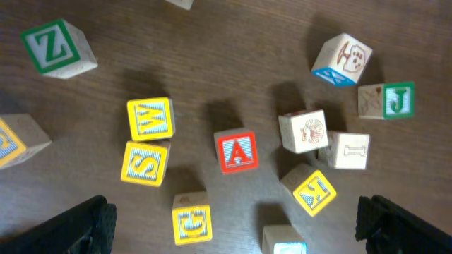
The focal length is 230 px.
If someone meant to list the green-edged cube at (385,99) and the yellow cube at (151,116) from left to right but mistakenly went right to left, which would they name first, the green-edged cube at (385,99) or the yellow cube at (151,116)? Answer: the green-edged cube
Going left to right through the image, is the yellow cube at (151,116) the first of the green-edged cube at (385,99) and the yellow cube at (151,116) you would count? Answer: yes
